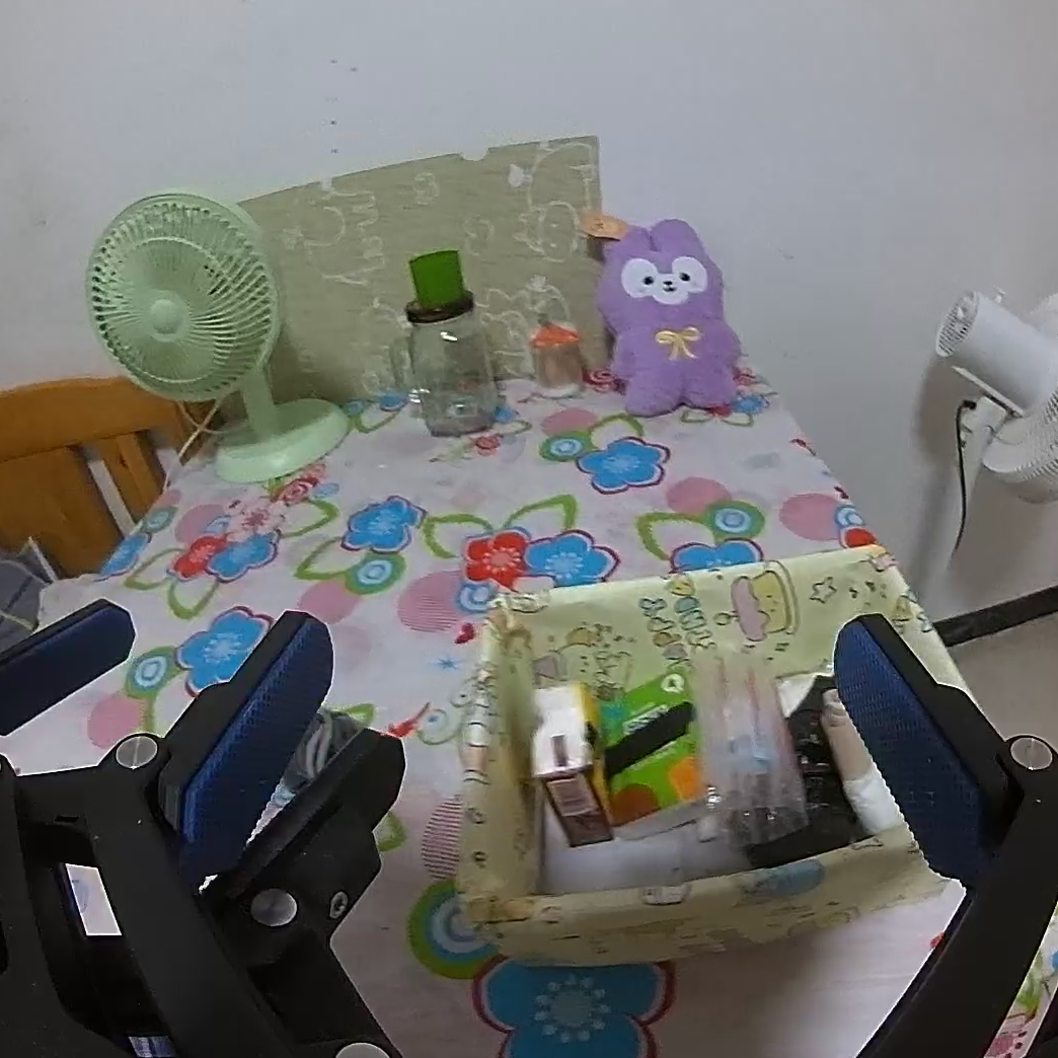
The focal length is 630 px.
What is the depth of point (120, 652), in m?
0.129
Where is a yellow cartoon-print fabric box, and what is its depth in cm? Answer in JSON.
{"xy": [617, 633], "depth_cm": 28.7}
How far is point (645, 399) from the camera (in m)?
0.631
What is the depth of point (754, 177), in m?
0.669
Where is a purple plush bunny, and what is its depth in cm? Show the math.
Location: (663, 286)
Opposite edges: (611, 329), (722, 307)
Span in pixels = sqrt((722 - 611)^2 + (329 - 307)^2) = 113 px
Actual span ≈ 12.0 cm
Distance from the camera = focal length * actual span / span in pixels = 630 * 12.0 / 113 = 66.9 cm
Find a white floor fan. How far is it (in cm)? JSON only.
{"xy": [1056, 373], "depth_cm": 58.1}
